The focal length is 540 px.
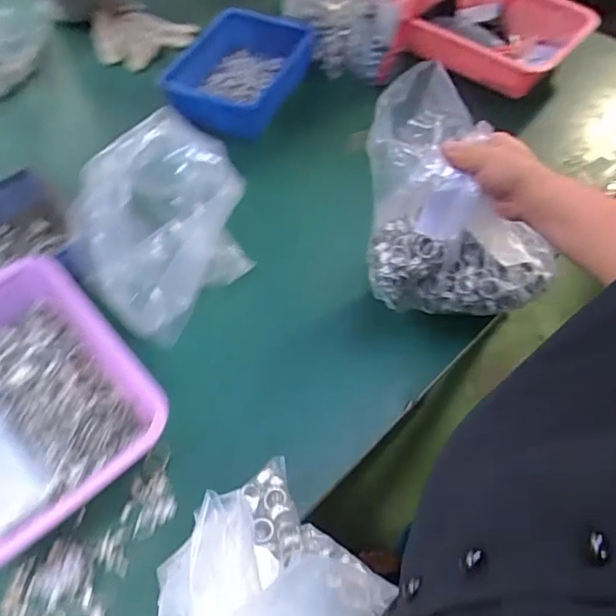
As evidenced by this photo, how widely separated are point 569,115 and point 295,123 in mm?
462

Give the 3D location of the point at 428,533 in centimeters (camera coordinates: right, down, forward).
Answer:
(5.3, 10.0, 23.9)

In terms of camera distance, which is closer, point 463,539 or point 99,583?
point 463,539

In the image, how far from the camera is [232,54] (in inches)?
39.51

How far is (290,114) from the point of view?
0.961m

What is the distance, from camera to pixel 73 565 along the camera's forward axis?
534 millimetres

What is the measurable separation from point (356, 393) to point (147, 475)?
11.26 inches

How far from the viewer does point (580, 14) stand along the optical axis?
98.9 centimetres

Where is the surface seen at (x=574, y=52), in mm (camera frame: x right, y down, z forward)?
(457, -439, 927)

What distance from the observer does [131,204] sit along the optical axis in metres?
0.623

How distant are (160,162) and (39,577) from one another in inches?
17.75

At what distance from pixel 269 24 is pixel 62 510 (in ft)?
2.754

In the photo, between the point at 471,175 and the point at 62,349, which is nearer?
the point at 471,175

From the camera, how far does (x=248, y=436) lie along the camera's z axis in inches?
29.43

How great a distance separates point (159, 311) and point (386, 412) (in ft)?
1.082

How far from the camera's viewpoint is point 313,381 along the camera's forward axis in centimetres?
71.8

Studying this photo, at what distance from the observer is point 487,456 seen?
237mm

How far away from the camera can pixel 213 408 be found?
72.9 centimetres

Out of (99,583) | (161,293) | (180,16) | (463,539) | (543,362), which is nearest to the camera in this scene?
(463,539)

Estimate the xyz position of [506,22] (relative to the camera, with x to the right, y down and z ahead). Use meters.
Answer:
(0.396, -0.571, 1.078)

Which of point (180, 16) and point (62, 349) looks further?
point (180, 16)

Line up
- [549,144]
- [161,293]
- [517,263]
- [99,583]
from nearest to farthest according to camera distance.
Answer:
1. [99,583]
2. [517,263]
3. [161,293]
4. [549,144]

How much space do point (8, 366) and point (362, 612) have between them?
469 millimetres
